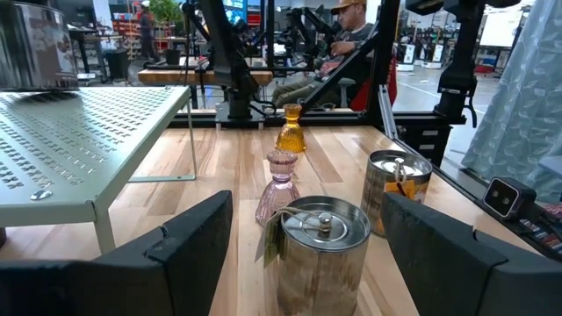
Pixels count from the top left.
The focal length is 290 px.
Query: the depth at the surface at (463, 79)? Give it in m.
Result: Roughly 0.778 m.
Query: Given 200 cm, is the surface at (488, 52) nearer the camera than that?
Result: No
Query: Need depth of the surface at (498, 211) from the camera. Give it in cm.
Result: I'd estimate 42.5 cm.
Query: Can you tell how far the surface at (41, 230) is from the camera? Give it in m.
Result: Looks like 0.372 m.
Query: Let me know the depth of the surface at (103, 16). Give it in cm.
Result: It's about 346.1 cm away.
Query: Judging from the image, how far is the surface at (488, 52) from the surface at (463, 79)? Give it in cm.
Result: It's about 426.2 cm.
